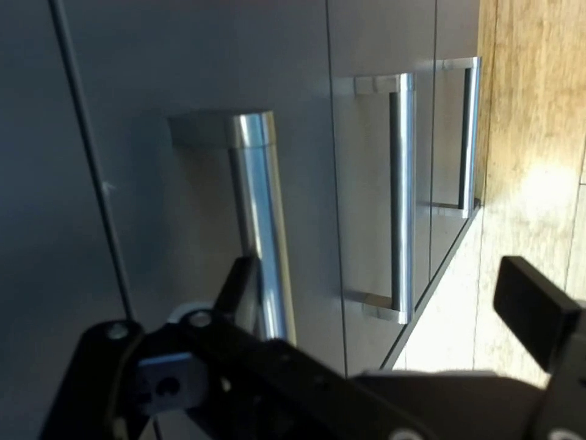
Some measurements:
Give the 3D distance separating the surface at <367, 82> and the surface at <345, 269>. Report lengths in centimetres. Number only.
12
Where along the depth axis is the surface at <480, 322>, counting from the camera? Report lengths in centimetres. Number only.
85
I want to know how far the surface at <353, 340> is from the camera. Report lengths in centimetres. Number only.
32
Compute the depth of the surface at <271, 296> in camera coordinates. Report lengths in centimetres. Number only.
15
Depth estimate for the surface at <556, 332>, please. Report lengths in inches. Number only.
5
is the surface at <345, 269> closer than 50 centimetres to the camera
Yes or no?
Yes
